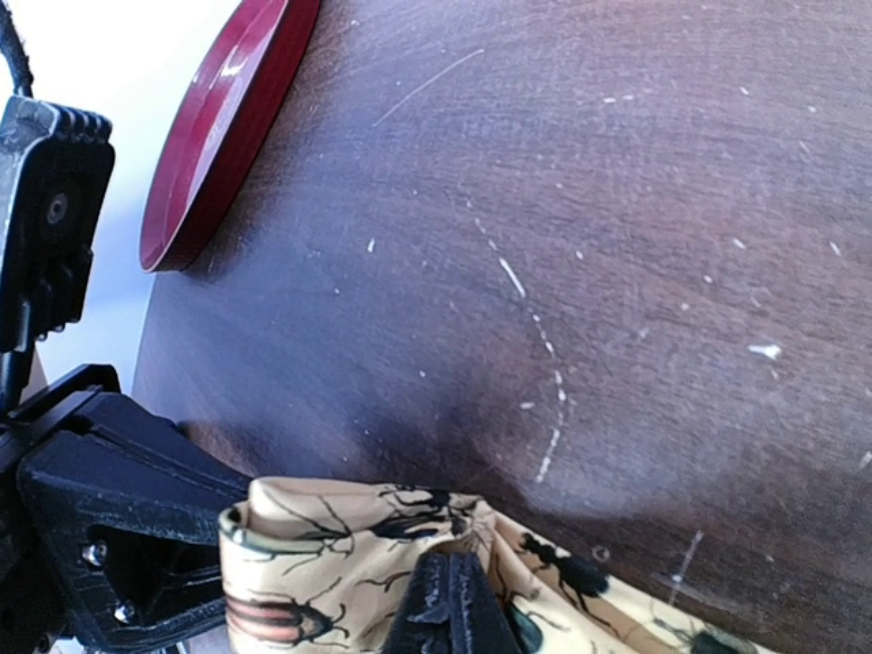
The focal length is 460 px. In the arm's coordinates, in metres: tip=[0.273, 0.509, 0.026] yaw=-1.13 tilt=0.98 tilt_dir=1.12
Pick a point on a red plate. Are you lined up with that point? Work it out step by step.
Red plate: pixel (262, 60)
Where the gripper would land if it went straight down: (449, 573)
Error right in the image ≈ -0.121 m
Error up in the image ≈ 0.241 m
Image right, in the arm's axes = (cos(yaw), sin(yaw)) = (cos(-1.13), sin(-1.13)) = (0.427, -0.904)
Image up, in the arm's axes = (-sin(yaw), cos(yaw)) = (0.904, 0.427)
Move = error right × image right + error up × image up = -0.121 × (0.427, -0.904) + 0.241 × (0.904, 0.427) = (0.166, 0.212) m
New position = tip + move = (0.273, 0.509) + (0.166, 0.212) = (0.439, 0.721) m
Distance to move = √(0.166² + 0.212²) = 0.269 m
Lined up (within 0.02 m)? 0.269 ≥ 0.02, so no
